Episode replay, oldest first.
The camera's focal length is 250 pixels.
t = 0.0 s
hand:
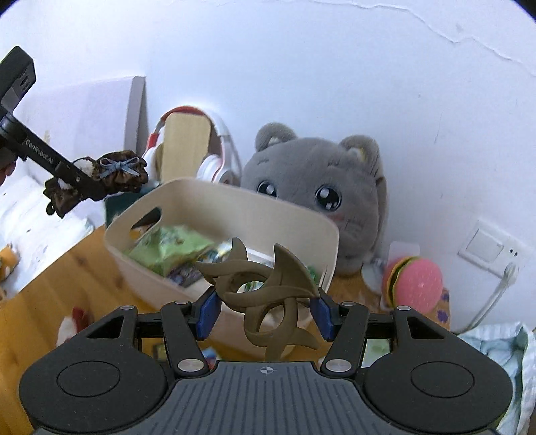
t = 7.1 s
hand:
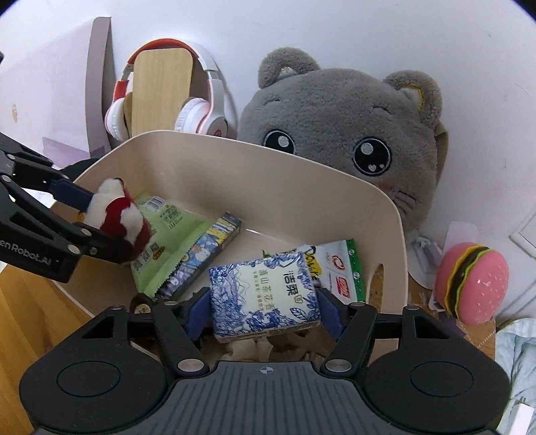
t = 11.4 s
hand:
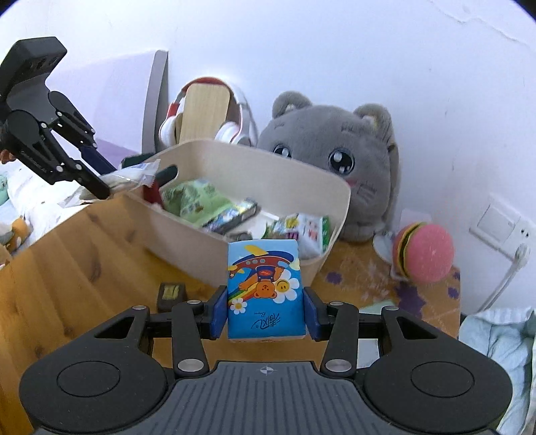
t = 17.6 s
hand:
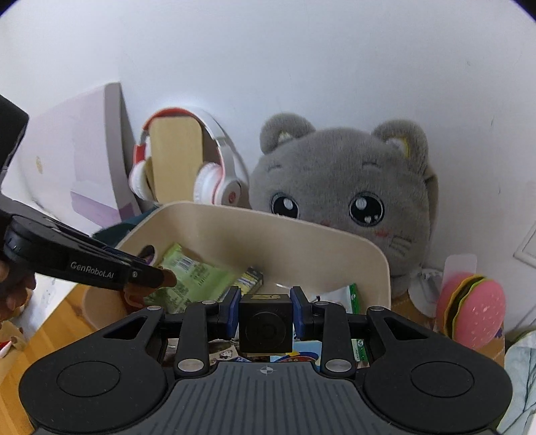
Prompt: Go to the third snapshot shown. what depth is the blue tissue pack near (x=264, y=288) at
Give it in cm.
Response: 12 cm

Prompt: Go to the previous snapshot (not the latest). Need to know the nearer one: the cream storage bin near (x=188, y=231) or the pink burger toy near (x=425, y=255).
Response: The cream storage bin

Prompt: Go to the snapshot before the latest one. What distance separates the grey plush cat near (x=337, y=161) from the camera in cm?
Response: 39 cm

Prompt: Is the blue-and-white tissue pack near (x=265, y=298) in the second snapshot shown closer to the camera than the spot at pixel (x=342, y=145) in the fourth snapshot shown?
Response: Yes

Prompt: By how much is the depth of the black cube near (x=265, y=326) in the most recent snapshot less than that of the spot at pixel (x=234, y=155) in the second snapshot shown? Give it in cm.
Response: 14 cm

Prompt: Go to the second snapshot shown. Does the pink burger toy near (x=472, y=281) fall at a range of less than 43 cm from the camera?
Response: Yes

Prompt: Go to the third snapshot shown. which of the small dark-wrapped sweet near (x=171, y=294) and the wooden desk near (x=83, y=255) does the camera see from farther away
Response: The wooden desk

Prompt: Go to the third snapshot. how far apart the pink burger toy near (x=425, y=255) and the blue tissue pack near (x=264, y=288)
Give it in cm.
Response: 28 cm

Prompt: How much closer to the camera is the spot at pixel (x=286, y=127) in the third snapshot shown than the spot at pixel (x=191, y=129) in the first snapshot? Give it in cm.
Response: 7 cm

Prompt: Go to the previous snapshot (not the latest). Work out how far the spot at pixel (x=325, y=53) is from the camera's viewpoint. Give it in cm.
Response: 35 cm

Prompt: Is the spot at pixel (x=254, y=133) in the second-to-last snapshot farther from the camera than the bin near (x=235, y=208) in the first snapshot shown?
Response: Yes

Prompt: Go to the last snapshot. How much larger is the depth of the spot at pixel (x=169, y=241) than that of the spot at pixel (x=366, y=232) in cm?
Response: 5 cm

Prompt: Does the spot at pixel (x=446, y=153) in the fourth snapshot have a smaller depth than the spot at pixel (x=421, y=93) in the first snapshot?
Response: Yes

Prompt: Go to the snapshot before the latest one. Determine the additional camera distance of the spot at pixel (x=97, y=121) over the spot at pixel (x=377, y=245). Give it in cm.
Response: 22 cm

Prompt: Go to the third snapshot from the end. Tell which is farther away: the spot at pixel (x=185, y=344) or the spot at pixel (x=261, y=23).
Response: The spot at pixel (x=261, y=23)

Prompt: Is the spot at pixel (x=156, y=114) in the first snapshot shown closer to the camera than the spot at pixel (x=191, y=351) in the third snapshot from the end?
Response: No

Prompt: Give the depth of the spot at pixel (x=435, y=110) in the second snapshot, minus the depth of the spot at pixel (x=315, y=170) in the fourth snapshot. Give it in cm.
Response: -9 cm

